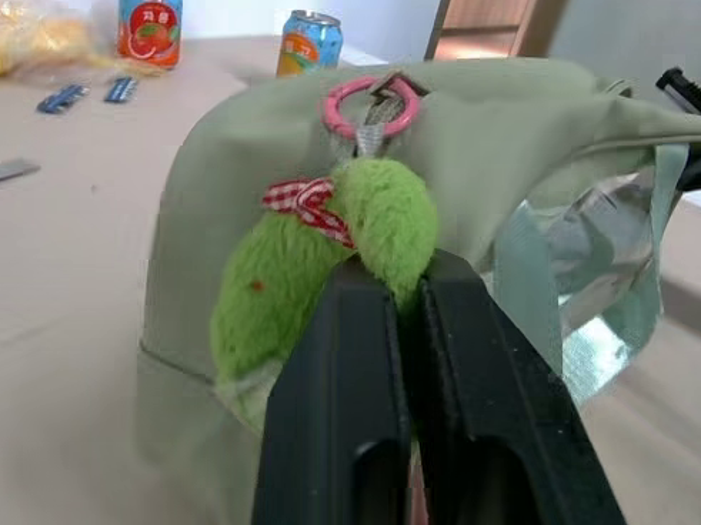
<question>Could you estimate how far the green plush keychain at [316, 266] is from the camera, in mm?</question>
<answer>104</answer>
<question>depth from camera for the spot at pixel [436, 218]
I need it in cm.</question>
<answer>9.2</answer>
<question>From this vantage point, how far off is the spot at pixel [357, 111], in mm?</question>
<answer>132</answer>
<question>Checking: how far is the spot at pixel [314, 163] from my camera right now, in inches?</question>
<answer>4.9</answer>
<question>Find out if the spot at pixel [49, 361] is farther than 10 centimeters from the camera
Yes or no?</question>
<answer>Yes.</answer>
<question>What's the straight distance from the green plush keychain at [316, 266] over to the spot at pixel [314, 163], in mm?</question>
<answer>30</answer>
